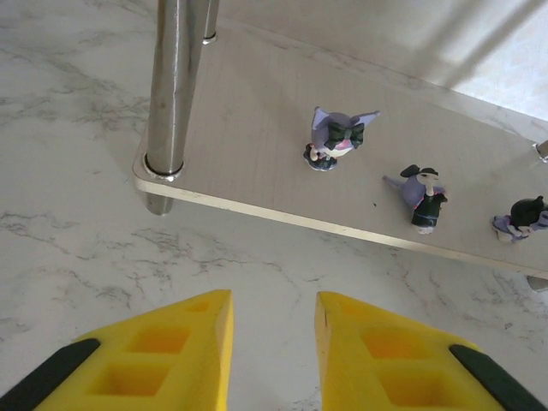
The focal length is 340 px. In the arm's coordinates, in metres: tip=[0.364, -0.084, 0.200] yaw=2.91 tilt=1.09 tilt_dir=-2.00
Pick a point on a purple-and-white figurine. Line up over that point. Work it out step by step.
Purple-and-white figurine: pixel (527, 217)
Going straight down, the gripper lands at: (187, 365)
Error right in the picture ≈ 0.277 m
Error up in the picture ≈ 0.125 m
Picture right, in the arm's axes = (cos(yaw), sin(yaw)) = (cos(2.91), sin(2.91)) = (-0.973, 0.230)
Picture up, in the arm's axes = (-sin(yaw), cos(yaw)) = (-0.230, -0.973)
Move = error right · picture right + error up · picture up = 0.277 · (-0.973, 0.230) + 0.125 · (-0.230, -0.973) = (-0.298, -0.058) m
New position = tip + move = (0.364, -0.084) + (-0.298, -0.058) = (0.066, -0.142) m
Length of the move = √((-0.298)² + (-0.058)²) = 0.304 m
Lined up to begin with (within 0.02 m)? 0.304 ≥ 0.02, so no
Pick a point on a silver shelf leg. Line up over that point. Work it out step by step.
Silver shelf leg: pixel (183, 19)
Going straight down, the gripper lands at: (187, 365)
Error right in the picture ≈ -0.044 m
Error up in the picture ≈ 0.116 m
Picture right, in the arm's axes = (cos(yaw), sin(yaw)) = (cos(2.91), sin(2.91)) = (-0.973, 0.230)
Picture up, in the arm's axes = (-sin(yaw), cos(yaw)) = (-0.230, -0.973)
Move = error right · picture right + error up · picture up = -0.044 · (-0.973, 0.230) + 0.116 · (-0.230, -0.973) = (0.016, -0.123) m
New position = tip + move = (0.364, -0.084) + (0.016, -0.123) = (0.380, -0.207) m
Length of the move = √(0.016² + (-0.123)²) = 0.124 m
Lined up to begin with (within 0.02 m)? 0.124 ≥ 0.02, so no
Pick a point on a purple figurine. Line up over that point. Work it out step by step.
Purple figurine: pixel (337, 133)
Going straight down, the gripper lands at: (187, 365)
Error right in the picture ≈ 0.072 m
Error up in the picture ≈ 0.148 m
Picture right, in the arm's axes = (cos(yaw), sin(yaw)) = (cos(2.91), sin(2.91)) = (-0.973, 0.230)
Picture up, in the arm's axes = (-sin(yaw), cos(yaw)) = (-0.230, -0.973)
Move = error right · picture right + error up · picture up = 0.072 · (-0.973, 0.230) + 0.148 · (-0.230, -0.973) = (-0.104, -0.127) m
New position = tip + move = (0.364, -0.084) + (-0.104, -0.127) = (0.260, -0.211) m
Length of the move = √((-0.104)² + (-0.127)²) = 0.164 m
Lined up to begin with (within 0.02 m)? 0.164 ≥ 0.02, so no
